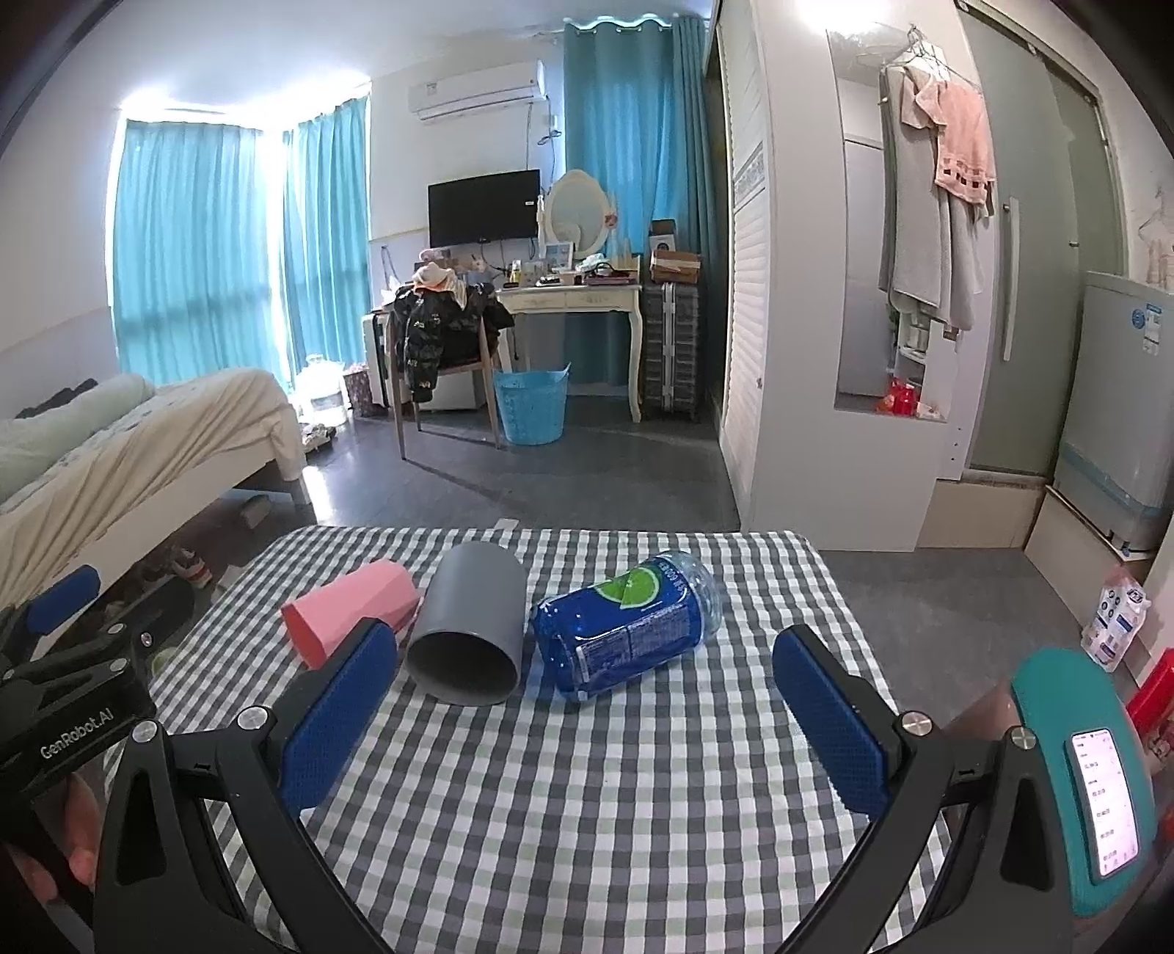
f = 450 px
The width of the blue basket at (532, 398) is 30 centimetres.
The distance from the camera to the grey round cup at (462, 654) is 29 centimetres.
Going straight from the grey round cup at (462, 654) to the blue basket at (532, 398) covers 176 centimetres.
